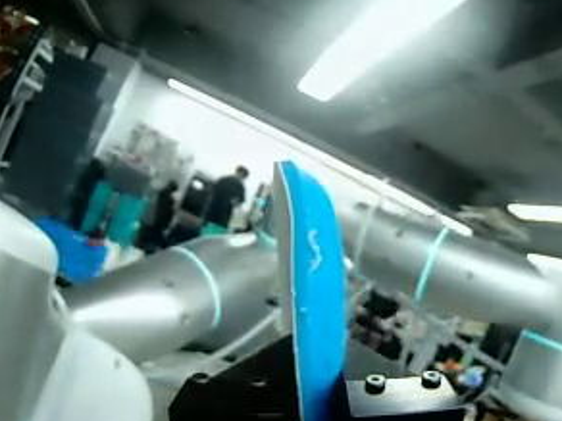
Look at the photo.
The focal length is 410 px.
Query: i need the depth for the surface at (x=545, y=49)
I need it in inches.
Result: 78.4 inches.
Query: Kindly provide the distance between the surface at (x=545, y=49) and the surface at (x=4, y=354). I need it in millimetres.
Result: 2758 millimetres.
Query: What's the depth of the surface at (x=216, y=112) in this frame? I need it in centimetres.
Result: 469.6 centimetres.
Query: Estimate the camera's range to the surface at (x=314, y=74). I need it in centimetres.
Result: 288.0 centimetres.
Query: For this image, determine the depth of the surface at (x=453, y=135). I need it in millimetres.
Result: 3923 millimetres.
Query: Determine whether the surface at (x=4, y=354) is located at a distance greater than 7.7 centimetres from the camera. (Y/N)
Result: Y.
